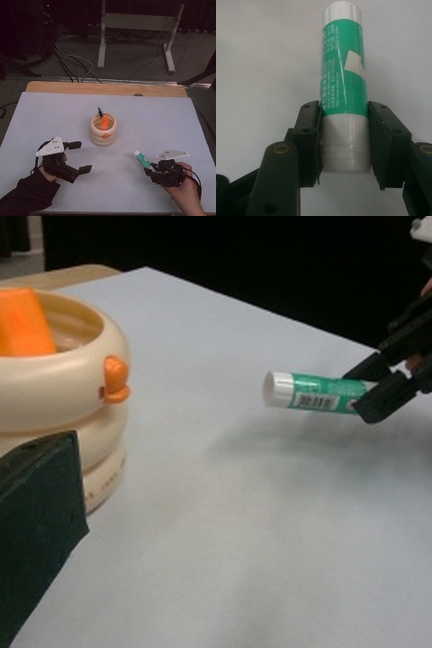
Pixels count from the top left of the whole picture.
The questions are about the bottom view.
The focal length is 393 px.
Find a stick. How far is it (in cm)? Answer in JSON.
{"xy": [310, 391], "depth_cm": 26.7}
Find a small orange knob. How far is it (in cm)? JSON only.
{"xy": [117, 378], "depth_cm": 17.9}
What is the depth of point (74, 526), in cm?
8.4
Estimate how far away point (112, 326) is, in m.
0.198
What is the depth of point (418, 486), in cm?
30.8
